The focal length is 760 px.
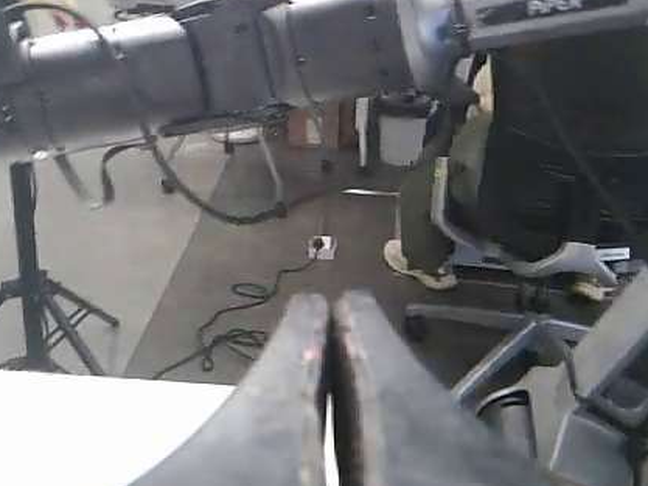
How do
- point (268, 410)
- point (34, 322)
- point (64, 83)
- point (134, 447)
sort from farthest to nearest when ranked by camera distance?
point (34, 322), point (134, 447), point (64, 83), point (268, 410)

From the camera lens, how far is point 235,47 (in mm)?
388

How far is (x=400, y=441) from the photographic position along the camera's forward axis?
78mm

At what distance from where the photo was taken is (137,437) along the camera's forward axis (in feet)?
2.112

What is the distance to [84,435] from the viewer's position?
0.641m

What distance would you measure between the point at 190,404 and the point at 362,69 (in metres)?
0.393

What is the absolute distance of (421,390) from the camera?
9.1 centimetres

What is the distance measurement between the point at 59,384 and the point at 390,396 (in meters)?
0.659

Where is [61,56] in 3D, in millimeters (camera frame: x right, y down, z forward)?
(-131, -93, 375)

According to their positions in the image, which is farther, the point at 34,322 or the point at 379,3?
the point at 34,322

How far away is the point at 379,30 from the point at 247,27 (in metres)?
0.068

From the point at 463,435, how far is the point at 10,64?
34.8 centimetres

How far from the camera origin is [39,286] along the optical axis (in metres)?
1.501

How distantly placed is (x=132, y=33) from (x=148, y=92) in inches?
1.20

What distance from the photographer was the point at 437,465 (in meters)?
0.074

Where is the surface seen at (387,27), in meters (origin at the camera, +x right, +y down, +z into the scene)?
(0.033, -0.110, 0.384)

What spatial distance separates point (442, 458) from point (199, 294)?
2061mm

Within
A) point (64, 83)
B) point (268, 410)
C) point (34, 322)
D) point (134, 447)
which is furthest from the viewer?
point (34, 322)

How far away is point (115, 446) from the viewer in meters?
0.633

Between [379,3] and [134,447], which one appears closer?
[379,3]

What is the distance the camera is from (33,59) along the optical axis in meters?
0.373

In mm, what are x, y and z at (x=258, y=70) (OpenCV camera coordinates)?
(-34, -90, 394)

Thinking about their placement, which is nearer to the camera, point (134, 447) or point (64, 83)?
point (64, 83)
